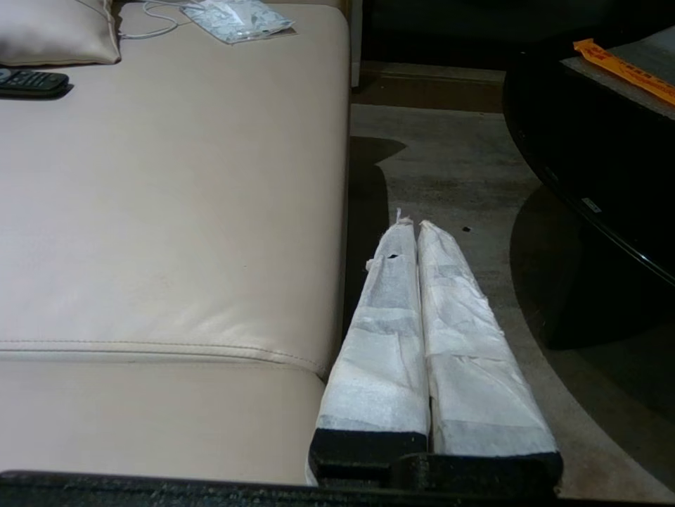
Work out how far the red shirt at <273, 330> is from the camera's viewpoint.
Red shirt not found.
Does the sofa at <132, 212> sit beyond the 77 centimeters mark from the camera?
Nope.
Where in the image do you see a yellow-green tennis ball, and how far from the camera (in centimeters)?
No yellow-green tennis ball in view.
How far does the spot at pixel <519, 191> lie from the point of view of this shot?
Around 122.1 centimeters.
So how far away from us is the spot at pixel <75, 334> in this picture?
Around 37.9 centimeters.
